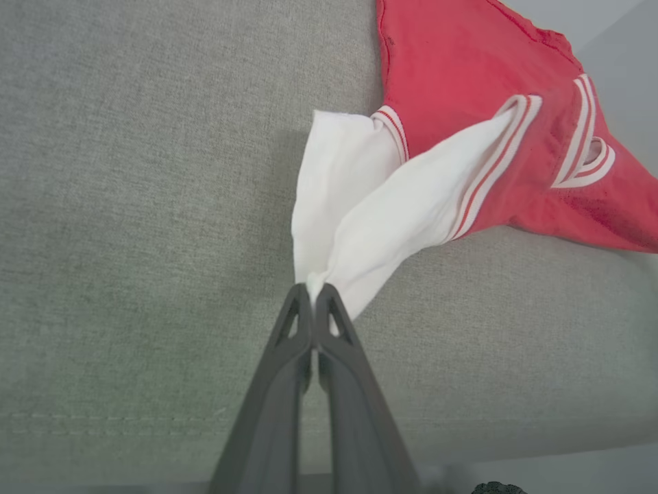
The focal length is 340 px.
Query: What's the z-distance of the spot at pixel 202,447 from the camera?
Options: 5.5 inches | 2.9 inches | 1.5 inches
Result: 5.5 inches
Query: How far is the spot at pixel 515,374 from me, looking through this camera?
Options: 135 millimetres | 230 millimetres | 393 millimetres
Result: 230 millimetres
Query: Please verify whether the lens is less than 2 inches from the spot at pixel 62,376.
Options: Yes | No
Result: No
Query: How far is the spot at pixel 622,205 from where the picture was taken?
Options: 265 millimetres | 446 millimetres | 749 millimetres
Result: 265 millimetres
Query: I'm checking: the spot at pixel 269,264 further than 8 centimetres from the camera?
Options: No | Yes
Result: Yes
